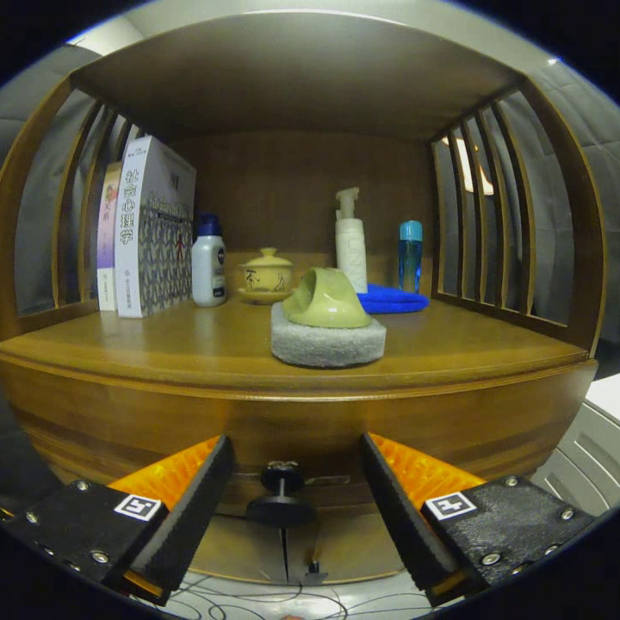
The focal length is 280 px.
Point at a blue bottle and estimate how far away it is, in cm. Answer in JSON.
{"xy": [412, 226], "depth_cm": 35.5}
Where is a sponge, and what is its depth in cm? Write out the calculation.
Pixel: (319, 347)
Edge pixels: (271, 330), (383, 350)
Apparent size = √((383 − 271)² + (350 − 330)²) = 114 px
Physical size ≈ 7.0 cm
Depth = focal length × physical size ÷ apparent size = 280 × 7.0 ÷ 114 = 17.2 cm
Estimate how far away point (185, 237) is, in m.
0.383
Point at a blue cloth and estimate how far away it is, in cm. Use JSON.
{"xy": [385, 300], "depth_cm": 31.7}
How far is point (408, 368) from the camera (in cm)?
15.7
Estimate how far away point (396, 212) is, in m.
0.446
